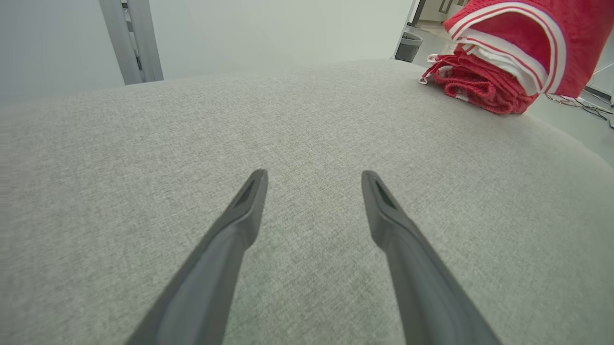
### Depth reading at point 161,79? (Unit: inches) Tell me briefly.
About 20.4 inches from the camera.

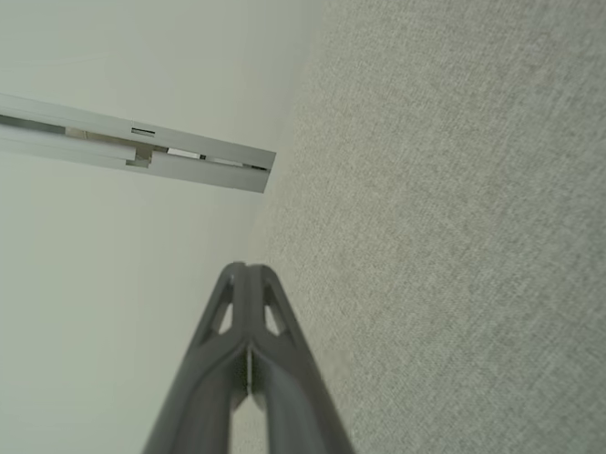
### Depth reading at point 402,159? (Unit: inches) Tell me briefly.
About 9.1 inches from the camera.

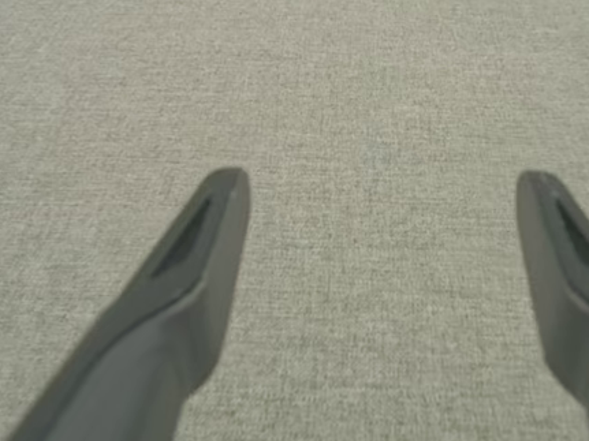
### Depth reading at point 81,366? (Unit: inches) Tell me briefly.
About 2.9 inches from the camera.

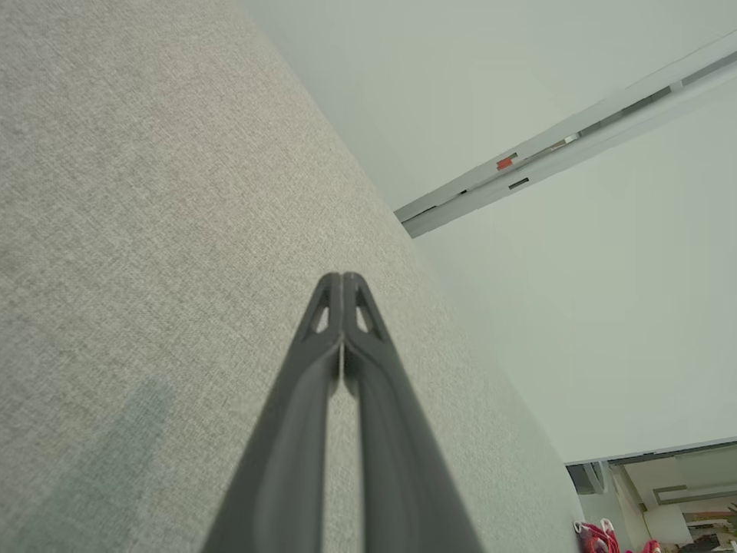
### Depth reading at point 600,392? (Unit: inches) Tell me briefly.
About 38.9 inches from the camera.

